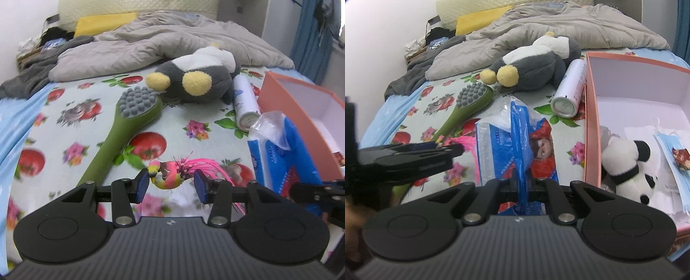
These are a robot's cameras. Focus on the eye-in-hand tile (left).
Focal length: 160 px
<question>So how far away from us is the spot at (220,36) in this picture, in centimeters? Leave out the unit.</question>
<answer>57.8</answer>
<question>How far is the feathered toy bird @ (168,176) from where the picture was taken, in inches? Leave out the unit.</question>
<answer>5.8</answer>
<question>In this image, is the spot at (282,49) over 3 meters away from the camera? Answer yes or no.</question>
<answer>No</answer>
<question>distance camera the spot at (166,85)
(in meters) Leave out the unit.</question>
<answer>0.340</answer>
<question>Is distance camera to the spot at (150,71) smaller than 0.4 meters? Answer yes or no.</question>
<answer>No</answer>
